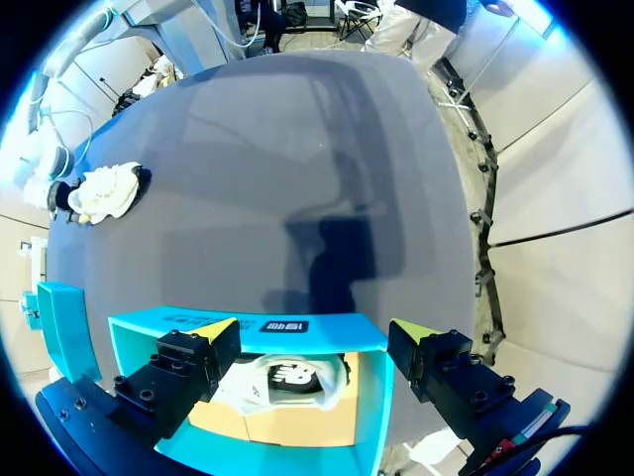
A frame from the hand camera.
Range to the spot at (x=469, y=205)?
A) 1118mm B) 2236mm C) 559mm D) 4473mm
A
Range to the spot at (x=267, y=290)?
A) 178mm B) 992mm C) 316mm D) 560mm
C
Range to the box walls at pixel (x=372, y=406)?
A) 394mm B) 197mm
B
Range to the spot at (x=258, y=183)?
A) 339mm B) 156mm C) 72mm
A
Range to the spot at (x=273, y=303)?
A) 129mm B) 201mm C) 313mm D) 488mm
C
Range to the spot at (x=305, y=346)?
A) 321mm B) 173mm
B
